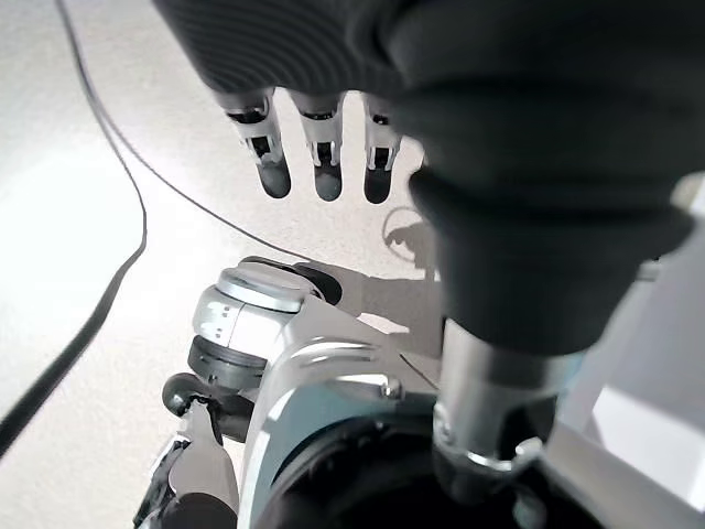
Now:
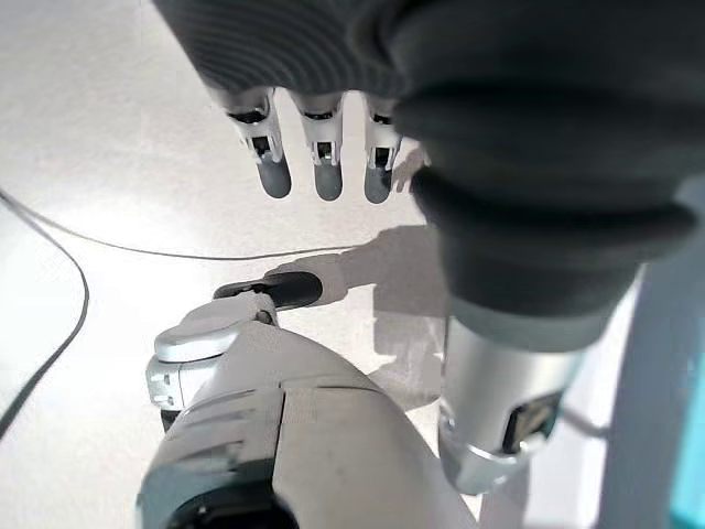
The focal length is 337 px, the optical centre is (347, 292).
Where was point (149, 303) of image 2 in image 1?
[179, 247]
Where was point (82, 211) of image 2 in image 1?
[160, 140]
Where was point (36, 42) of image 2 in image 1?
out of view
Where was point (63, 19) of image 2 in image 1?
out of view
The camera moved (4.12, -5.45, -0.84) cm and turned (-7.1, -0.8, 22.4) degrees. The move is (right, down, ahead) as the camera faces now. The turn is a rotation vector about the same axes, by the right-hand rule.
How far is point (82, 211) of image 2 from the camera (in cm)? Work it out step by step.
Same point in image 1: (160, 140)
Lens distortion: small
Without the rotation = (160, 140) rotated by (7.1, 0.8, -22.4) degrees = (103, 177)
Shift in y = 177 - 211 = -34 px
Pixels from centre = 177 - 292 = -115 px
Depth = (focal length * move down - pixels from centre * move ahead) / shift = (337 * (-5.45) - (-115) * (-0.84)) / (-34) = (-1836.65 - 96.6) / (-34) = -1933.25 / (-34) = 56.9 cm
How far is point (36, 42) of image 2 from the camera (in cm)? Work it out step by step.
Same point in image 1: out of view, so can't triangulate
Depth by eye ~ 55.6 cm
